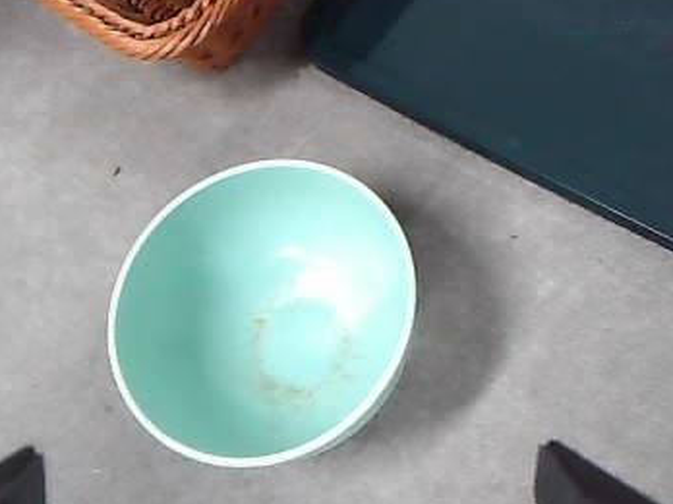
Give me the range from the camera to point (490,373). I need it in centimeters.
34.3 cm
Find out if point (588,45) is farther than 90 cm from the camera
no
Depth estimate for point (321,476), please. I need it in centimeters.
34.4 cm
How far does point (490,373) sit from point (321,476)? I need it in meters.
0.078 m
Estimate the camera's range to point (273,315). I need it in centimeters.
37.1 cm
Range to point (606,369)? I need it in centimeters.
33.2 cm
